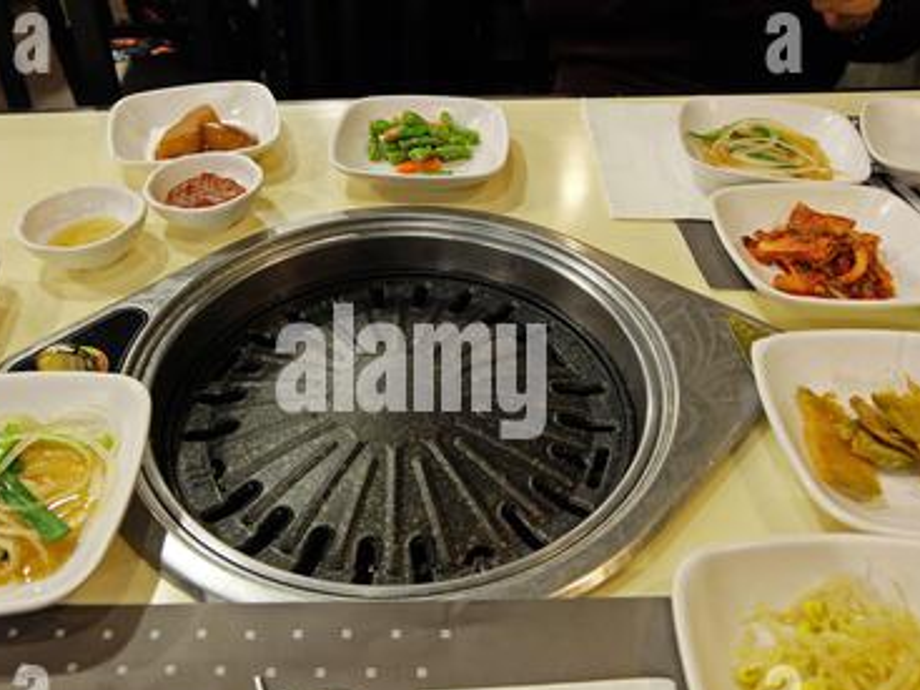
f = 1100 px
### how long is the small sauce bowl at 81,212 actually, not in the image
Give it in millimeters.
83 millimeters.

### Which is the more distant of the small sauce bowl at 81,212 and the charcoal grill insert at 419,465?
The small sauce bowl.

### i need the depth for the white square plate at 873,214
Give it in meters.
0.702 meters.

